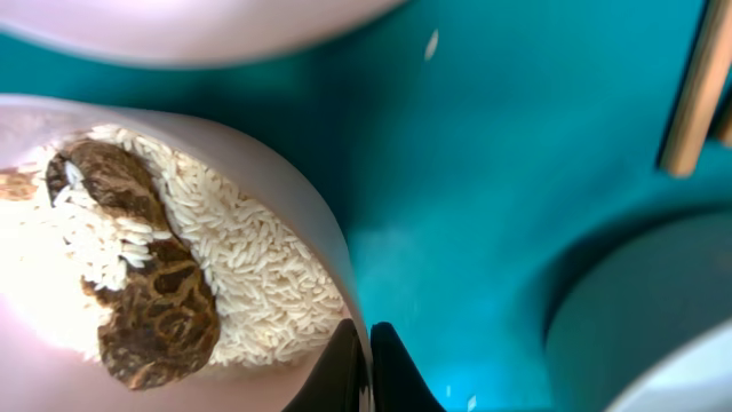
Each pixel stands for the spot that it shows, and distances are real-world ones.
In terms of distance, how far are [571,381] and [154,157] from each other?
0.436 feet

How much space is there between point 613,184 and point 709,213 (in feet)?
0.109

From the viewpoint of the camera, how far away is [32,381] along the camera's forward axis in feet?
0.380

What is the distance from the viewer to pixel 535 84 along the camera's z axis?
0.099 metres

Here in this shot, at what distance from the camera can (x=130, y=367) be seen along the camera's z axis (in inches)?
4.37

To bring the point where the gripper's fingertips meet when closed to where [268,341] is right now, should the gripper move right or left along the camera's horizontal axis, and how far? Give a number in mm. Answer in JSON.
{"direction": "left", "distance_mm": 32}

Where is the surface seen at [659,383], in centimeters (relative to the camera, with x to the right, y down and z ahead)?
(11.7, 7.1, 14.7)

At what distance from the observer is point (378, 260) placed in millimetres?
124

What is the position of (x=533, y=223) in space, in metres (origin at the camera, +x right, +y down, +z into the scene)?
(0.052, 0.005, 0.117)

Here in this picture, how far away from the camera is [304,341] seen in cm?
12.2

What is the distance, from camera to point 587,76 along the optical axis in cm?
9.8

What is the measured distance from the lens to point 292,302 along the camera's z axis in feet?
0.381

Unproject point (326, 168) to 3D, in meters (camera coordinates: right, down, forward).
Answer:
(-0.012, -0.011, 0.111)

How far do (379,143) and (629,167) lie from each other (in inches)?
2.93

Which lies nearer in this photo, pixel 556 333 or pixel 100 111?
pixel 100 111

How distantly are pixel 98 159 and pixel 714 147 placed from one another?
171 millimetres

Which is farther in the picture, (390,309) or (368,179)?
(390,309)

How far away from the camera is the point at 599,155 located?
10.7cm

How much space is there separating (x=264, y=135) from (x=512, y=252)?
86 mm

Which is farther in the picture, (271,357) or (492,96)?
(271,357)

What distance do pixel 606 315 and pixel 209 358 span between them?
4.94 inches

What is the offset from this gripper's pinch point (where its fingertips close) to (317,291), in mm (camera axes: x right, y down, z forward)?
(-14, -8, 19)

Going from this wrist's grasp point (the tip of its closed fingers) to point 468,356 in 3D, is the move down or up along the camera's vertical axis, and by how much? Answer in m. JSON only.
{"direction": "down", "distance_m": 0.024}

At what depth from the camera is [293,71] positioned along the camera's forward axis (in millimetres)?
99

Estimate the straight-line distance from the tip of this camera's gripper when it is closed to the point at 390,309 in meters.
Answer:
0.039
